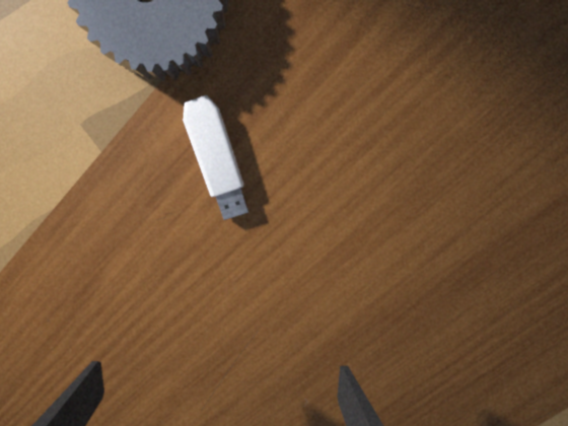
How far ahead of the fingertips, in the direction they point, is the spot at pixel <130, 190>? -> 2 in
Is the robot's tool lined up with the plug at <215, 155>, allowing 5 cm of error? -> no
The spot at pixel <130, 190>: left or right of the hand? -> left
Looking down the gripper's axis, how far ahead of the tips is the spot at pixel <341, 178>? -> 2 in
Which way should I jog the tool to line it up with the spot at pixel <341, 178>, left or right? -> right
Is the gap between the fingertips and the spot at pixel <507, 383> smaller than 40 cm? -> yes
